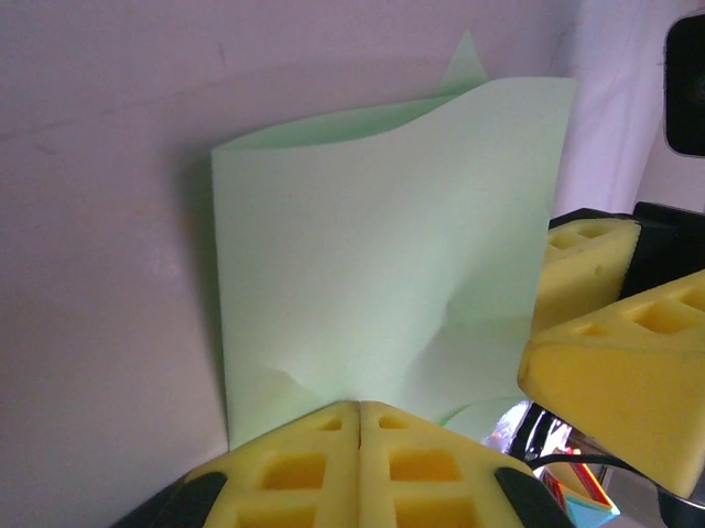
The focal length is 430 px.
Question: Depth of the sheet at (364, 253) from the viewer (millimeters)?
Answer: That's 76 mm.

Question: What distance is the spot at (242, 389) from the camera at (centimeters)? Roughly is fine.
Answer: Somewhere near 7 cm.

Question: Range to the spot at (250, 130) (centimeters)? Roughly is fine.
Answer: The spot at (250, 130) sits about 5 cm away.

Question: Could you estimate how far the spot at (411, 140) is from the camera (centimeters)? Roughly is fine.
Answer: It's 8 cm away.

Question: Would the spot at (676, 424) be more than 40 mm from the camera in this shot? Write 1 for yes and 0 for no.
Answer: 1

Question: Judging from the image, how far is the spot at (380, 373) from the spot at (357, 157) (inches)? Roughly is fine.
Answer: Close to 2 in.

